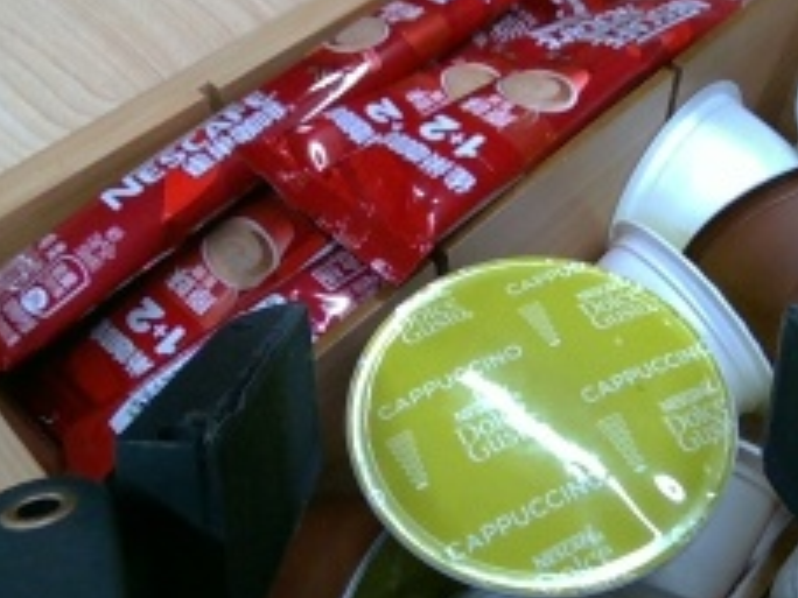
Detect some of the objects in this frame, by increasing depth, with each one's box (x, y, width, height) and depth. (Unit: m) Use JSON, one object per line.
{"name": "red coffee stick packet", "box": [21, 241, 364, 238], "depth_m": 0.130}
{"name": "red coffee stick packet", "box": [14, 189, 318, 287], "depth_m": 0.156}

